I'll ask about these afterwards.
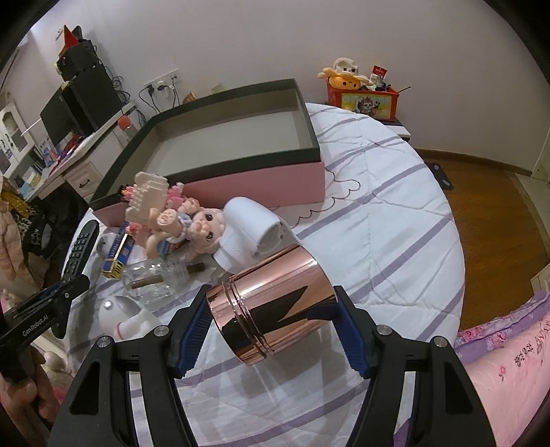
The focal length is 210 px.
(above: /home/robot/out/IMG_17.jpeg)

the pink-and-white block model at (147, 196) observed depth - 15 centimeters
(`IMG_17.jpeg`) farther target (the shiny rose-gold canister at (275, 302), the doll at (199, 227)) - The doll
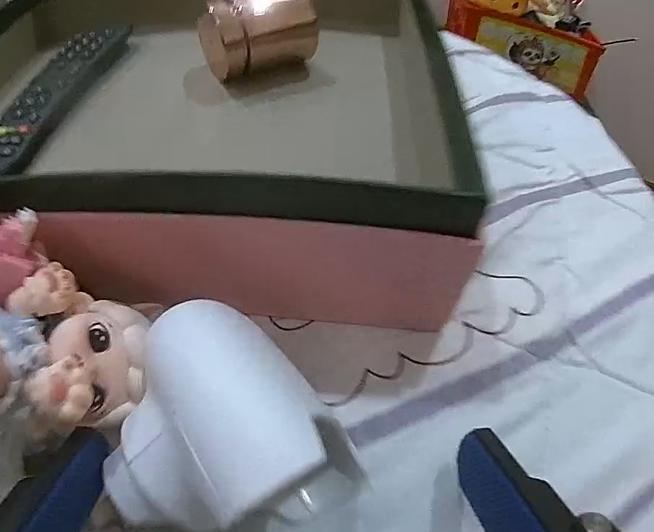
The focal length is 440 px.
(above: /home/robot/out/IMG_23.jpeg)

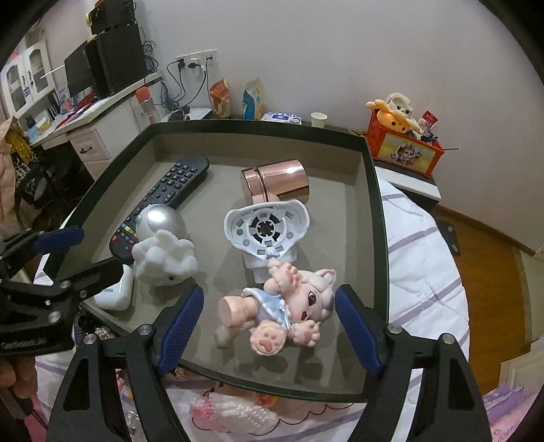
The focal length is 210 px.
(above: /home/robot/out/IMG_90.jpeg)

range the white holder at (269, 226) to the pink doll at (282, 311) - 7 centimeters
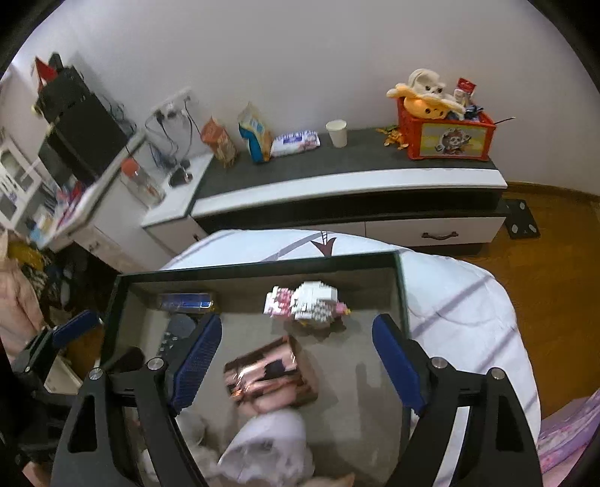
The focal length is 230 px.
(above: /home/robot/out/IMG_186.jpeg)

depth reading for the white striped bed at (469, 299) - 15 centimeters
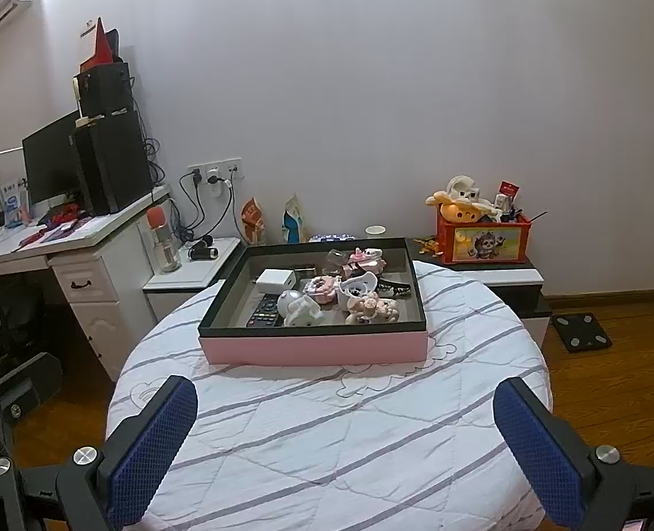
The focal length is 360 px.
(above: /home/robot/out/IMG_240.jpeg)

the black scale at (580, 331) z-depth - 132 centimeters
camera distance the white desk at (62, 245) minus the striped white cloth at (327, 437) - 68 centimeters
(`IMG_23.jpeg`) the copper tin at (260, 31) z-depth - 20 centimeters
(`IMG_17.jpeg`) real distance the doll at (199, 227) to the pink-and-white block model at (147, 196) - 5 centimeters
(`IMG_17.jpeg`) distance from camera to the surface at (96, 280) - 19 centimeters
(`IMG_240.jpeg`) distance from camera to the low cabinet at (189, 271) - 130 centimeters
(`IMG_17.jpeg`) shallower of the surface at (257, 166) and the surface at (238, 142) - The surface at (257, 166)
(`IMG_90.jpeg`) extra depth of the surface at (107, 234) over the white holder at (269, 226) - 5 centimeters
